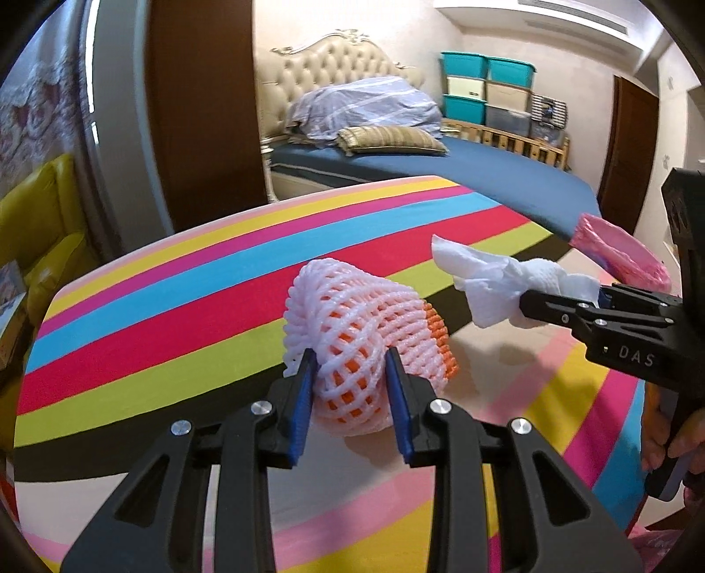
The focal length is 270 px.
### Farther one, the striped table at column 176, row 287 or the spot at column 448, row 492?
striped table at column 176, row 287

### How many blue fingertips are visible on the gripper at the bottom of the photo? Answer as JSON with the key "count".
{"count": 2}

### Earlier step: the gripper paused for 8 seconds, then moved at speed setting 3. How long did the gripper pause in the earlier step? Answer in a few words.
8 seconds

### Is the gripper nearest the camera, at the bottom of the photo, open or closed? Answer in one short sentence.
The gripper is open.

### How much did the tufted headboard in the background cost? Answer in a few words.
Can't tell from the photo.

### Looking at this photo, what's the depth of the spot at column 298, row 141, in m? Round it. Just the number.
1.59

